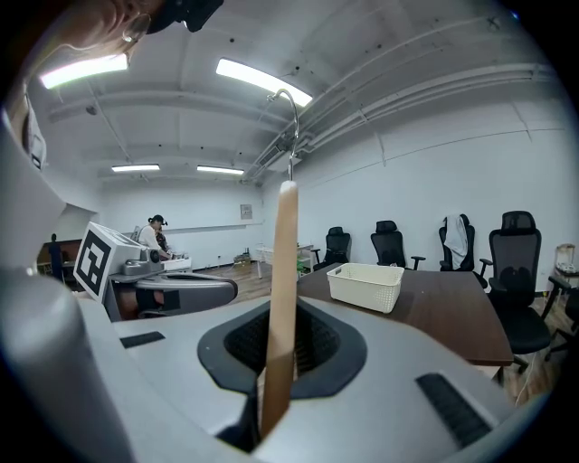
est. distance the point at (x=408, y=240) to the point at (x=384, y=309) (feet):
6.1
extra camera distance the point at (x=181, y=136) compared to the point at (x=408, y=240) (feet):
1.6
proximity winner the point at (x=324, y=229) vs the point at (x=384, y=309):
point at (x=384, y=309)
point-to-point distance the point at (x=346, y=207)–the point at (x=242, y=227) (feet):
12.4
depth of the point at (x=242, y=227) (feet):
16.2
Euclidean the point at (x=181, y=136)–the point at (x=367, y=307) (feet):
13.1
